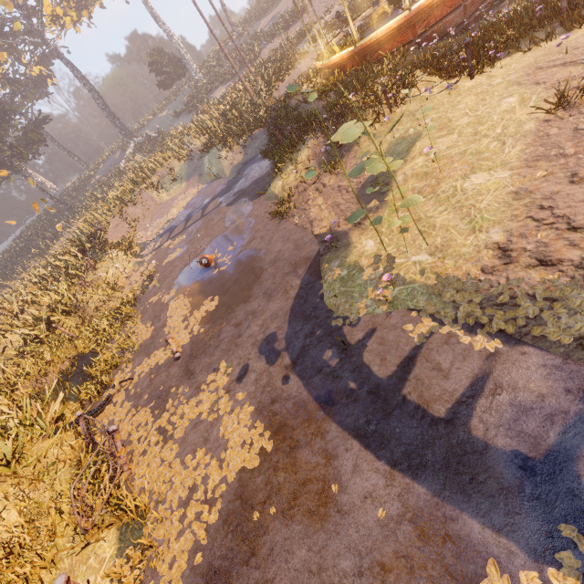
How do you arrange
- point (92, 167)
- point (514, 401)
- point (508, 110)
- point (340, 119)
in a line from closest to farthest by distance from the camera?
point (514, 401)
point (508, 110)
point (340, 119)
point (92, 167)

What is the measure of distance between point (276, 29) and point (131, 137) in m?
25.3

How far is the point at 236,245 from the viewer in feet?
33.9

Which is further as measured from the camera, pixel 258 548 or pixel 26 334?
pixel 26 334

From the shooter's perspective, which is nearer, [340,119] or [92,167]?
[340,119]

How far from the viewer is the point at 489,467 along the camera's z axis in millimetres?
3125

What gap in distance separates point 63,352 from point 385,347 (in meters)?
11.6

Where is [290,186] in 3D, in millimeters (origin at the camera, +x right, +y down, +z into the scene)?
(-50, -3821, 10586)

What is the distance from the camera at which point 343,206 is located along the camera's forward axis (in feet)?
25.6

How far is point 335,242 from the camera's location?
23.3ft

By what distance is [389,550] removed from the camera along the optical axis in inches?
124

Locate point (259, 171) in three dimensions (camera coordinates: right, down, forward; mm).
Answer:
(-1604, -5988, 14461)

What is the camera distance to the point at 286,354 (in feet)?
18.9

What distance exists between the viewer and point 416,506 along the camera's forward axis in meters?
3.25

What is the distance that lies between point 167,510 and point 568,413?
5.94 m

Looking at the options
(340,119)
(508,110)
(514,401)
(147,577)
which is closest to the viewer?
(514,401)

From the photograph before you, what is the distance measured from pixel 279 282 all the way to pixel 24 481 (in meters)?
6.91

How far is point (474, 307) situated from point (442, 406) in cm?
148

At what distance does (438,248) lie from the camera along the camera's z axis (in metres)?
4.99

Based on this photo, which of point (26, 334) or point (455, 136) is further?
point (26, 334)

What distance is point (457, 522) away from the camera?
9.84 feet

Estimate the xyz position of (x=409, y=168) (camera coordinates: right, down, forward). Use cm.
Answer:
(269, -284, 671)

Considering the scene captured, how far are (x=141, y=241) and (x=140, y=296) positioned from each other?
7.16 meters
